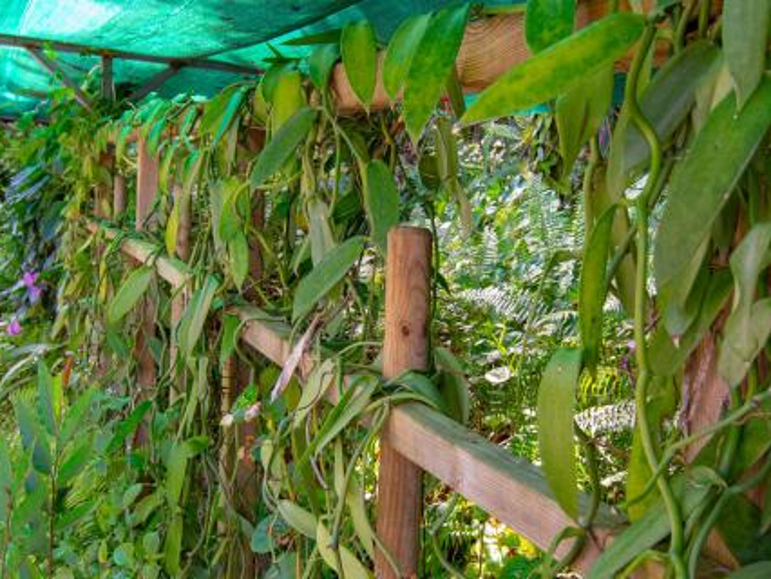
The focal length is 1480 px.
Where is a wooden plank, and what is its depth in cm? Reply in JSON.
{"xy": [433, 442], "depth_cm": 339.3}
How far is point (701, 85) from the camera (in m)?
2.699
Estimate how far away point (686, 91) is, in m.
2.715
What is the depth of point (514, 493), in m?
3.094
